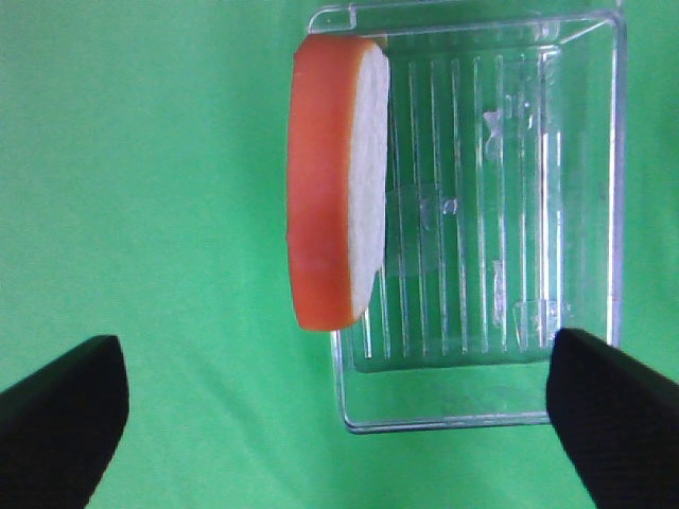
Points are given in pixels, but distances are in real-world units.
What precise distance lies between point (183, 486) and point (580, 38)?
0.331 metres

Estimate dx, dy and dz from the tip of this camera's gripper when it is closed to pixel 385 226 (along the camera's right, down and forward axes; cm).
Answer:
(2.6, -3.4, 15.7)

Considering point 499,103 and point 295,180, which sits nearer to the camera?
point 295,180

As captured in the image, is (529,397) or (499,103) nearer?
(499,103)

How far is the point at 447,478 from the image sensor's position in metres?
0.313

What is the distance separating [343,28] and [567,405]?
17.8 centimetres

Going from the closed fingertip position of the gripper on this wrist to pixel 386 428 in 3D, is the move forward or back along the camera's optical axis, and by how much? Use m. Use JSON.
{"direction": "forward", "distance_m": 0.136}

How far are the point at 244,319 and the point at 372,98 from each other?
166 mm

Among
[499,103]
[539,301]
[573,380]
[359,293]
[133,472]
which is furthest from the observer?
[133,472]

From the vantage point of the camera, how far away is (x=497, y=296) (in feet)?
0.945

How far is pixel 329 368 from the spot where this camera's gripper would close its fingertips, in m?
0.184

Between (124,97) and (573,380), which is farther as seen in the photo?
(124,97)

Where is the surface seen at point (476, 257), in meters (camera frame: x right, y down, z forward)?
(0.076, 0.014, 0.284)

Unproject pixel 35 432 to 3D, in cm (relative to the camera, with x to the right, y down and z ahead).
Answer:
(-4.9, 3.3, 8.6)

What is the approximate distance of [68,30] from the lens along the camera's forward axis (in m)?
0.262

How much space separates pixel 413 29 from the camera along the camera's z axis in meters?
0.257

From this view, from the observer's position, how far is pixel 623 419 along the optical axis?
0.311 feet

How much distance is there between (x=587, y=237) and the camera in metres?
0.282

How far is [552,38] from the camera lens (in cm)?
26.0

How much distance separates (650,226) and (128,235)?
10.99 inches

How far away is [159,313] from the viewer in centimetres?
29.3

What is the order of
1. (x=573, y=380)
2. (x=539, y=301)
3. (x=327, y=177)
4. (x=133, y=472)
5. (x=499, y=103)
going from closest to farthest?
1. (x=573, y=380)
2. (x=327, y=177)
3. (x=499, y=103)
4. (x=539, y=301)
5. (x=133, y=472)

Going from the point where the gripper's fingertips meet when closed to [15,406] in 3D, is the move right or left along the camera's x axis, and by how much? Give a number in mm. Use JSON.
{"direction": "left", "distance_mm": 52}

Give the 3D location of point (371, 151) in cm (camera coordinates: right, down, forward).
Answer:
(1.2, -2.7, 17.5)

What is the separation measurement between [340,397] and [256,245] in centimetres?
9.9

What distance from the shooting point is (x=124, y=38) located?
0.863 ft

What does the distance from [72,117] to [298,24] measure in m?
0.125
